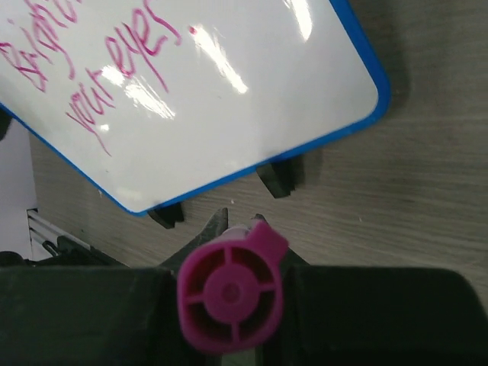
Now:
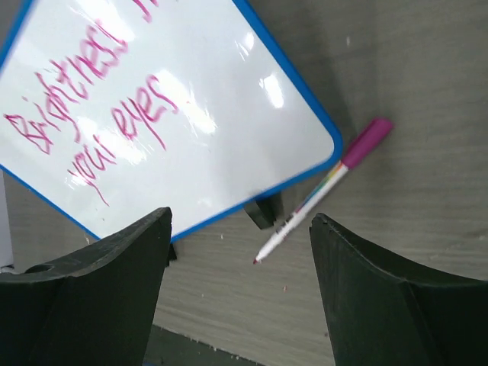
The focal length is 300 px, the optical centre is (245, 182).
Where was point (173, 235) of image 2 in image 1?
[180, 194]
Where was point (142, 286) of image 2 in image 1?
on the gripper
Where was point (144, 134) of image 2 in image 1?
[143, 72]
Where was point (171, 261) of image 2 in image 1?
[177, 223]
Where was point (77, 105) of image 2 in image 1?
[66, 31]
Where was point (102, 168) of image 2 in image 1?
[101, 112]
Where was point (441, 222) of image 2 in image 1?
out of view
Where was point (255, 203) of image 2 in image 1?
[270, 167]
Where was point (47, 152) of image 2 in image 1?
[42, 89]
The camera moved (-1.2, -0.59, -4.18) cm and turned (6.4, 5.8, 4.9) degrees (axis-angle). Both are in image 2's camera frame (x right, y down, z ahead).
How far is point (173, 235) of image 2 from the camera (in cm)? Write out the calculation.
Match in image 1: (180, 194)
Lens distortion: small
Corrected for the turn = (180, 194) rotated by (-6.4, -5.8, -4.9) degrees = (149, 236)
Shift in x = 149 - 173 = -24 px
Pixels from centre = 149 - 245 = -96 px
Depth = (focal length · move right - pixels from centre · move ahead) / shift = (300 · (-1.2) - (-96) · (-4.18)) / (-24) = (-360 - 401.28) / (-24) = -761.28 / (-24) = 31.7 cm
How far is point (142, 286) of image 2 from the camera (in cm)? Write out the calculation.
Match in image 1: it moves with the camera, so can't triangulate
Depth ≈ 11.0 cm
